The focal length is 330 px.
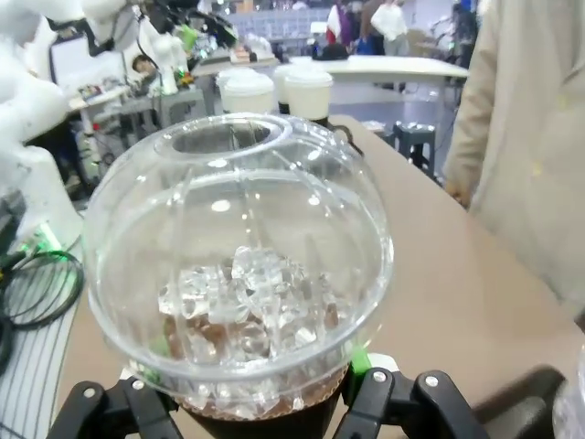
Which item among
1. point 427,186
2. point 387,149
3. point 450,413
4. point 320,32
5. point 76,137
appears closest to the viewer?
point 450,413

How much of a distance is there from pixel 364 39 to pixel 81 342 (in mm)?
5822

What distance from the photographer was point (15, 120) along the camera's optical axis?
49.8 centimetres

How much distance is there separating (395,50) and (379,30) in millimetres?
404

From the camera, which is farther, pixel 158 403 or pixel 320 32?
pixel 320 32

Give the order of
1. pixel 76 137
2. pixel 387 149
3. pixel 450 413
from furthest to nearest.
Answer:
pixel 76 137, pixel 387 149, pixel 450 413

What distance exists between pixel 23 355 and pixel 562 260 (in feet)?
2.958

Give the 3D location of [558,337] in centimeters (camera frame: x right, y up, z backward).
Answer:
(30.3, -12.6, -27.5)

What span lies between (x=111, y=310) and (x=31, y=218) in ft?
2.607

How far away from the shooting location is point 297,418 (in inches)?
3.70

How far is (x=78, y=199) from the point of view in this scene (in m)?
2.481

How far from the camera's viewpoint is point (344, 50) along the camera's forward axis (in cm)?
189.2

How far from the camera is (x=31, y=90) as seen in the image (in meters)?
0.519

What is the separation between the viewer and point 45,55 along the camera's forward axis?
61.76 inches

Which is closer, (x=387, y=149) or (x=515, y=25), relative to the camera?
(x=515, y=25)

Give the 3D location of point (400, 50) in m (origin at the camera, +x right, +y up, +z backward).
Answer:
(1.685, 2.755, -4.490)

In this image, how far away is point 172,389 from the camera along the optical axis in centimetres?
7.9

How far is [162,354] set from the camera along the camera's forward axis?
7.5cm

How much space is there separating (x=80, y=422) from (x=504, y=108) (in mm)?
535

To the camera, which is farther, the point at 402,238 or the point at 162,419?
the point at 402,238

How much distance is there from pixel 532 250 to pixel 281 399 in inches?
18.22

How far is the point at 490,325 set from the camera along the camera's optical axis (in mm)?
309

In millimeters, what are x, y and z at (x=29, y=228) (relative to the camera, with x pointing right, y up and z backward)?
(-637, -3, -621)
